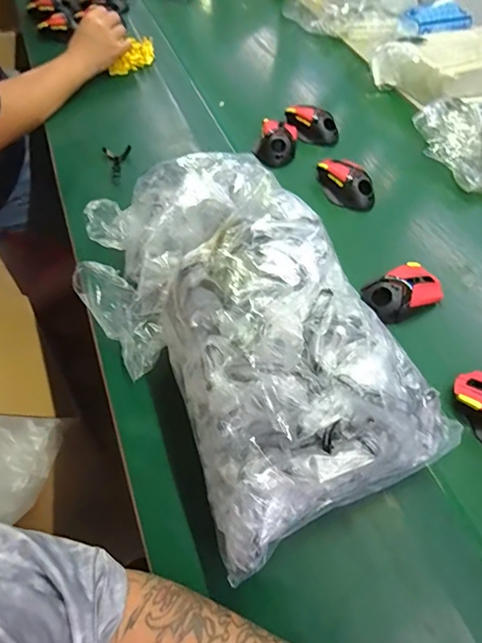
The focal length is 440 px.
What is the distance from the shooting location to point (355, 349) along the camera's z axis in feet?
1.332

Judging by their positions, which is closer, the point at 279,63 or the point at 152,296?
the point at 152,296

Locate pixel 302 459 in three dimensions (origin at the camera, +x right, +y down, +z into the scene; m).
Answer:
(0.052, 0.118, 0.378)

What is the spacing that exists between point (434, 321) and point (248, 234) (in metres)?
0.311

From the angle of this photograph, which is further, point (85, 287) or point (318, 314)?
point (85, 287)

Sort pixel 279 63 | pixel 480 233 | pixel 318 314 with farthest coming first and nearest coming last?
pixel 279 63
pixel 480 233
pixel 318 314

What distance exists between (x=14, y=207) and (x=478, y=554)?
1.042 m

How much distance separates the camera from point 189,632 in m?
0.337

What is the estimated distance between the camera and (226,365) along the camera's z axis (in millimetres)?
393

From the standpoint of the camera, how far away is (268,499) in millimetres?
373

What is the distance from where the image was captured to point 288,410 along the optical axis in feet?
1.224

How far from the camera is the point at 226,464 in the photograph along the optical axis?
15.35 inches

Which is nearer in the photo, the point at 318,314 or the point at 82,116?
the point at 318,314

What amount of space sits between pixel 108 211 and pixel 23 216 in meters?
0.489

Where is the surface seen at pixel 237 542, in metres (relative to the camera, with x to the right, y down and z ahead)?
(-0.003, 0.188, 0.376)

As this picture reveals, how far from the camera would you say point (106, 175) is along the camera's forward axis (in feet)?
2.415

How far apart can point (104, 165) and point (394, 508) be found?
672 mm

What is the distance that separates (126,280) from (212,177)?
0.564 feet

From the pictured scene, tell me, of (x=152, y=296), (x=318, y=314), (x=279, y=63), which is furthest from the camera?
(x=279, y=63)

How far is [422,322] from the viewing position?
592mm

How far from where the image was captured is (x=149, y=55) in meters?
0.913

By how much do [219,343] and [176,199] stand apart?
8.17 inches

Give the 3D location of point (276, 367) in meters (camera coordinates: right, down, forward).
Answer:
(0.030, 0.038, 0.371)
